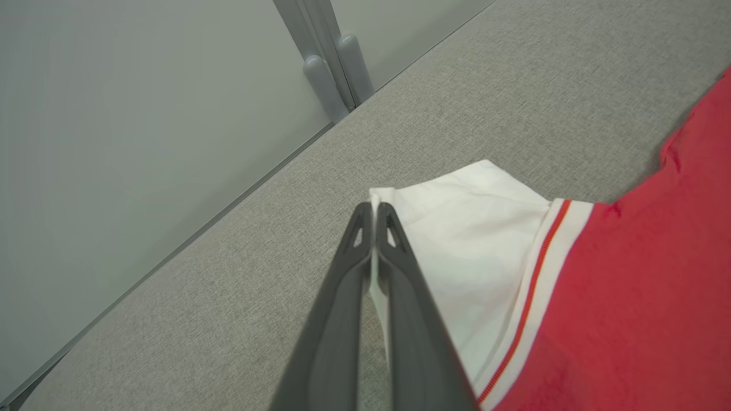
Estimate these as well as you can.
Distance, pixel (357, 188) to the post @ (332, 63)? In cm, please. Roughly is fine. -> 35 cm
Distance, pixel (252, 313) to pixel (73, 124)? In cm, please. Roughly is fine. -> 35 cm
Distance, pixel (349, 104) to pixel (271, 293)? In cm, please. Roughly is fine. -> 45 cm
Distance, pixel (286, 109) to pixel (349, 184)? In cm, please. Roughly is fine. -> 34 cm
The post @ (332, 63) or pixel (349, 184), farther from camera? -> The post @ (332, 63)
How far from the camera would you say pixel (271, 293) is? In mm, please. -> 197 mm
